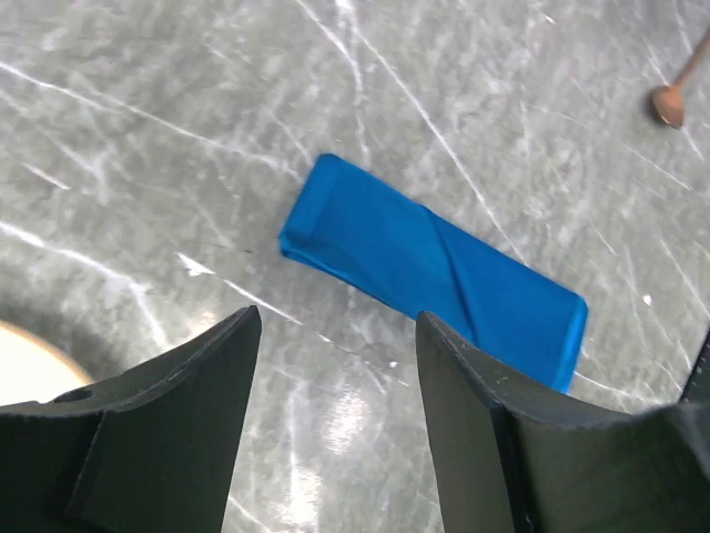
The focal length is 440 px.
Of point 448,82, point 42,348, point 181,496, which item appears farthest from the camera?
point 448,82

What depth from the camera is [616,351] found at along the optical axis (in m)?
0.377

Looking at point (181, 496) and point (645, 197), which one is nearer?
point (181, 496)

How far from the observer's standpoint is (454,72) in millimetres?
356

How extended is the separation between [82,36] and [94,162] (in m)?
0.088

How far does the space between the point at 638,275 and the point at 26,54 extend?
507 mm

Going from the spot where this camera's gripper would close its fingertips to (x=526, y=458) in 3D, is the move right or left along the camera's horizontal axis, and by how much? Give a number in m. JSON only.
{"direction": "right", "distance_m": 0.028}

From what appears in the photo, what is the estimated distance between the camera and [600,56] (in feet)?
1.282

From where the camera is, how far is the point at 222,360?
0.110 meters

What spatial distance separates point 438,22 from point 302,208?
20.4cm

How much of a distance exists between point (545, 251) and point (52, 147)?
0.378 m

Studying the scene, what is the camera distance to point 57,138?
28.8cm

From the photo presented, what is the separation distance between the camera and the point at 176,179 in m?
0.303

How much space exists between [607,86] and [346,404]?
363mm

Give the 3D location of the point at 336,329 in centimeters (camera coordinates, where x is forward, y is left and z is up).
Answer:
(32.3, 1.3, -4.4)

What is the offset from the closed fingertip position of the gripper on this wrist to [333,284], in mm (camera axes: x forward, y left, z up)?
(175, 9, 6)

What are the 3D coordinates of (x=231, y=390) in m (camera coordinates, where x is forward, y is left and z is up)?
(0.119, 0.034, -0.033)

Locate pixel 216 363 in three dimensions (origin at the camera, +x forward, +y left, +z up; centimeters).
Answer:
(10.6, 3.4, -2.3)

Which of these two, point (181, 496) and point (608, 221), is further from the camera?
point (608, 221)

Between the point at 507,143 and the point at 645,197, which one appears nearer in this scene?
the point at 507,143

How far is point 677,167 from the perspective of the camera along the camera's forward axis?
0.403 metres

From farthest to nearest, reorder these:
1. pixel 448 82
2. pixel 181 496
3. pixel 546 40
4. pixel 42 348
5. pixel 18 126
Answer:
pixel 546 40
pixel 448 82
pixel 18 126
pixel 42 348
pixel 181 496

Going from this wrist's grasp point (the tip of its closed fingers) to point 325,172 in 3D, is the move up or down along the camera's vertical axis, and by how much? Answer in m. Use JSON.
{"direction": "up", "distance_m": 0.084}

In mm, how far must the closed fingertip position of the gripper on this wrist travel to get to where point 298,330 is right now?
173

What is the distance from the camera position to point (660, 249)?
0.394 meters

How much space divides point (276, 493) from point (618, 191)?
38.0 centimetres

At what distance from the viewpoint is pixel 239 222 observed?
311 mm
